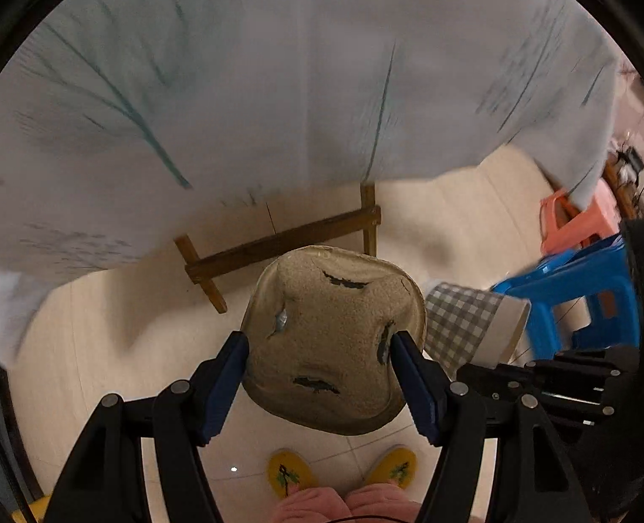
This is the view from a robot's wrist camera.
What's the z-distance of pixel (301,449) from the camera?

486 millimeters

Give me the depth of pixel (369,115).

120 millimeters

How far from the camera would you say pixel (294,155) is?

133 millimeters

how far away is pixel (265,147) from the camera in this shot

119 millimeters

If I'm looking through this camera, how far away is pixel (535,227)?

732 millimeters

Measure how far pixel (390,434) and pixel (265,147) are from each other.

635 millimeters

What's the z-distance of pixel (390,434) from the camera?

505 millimeters

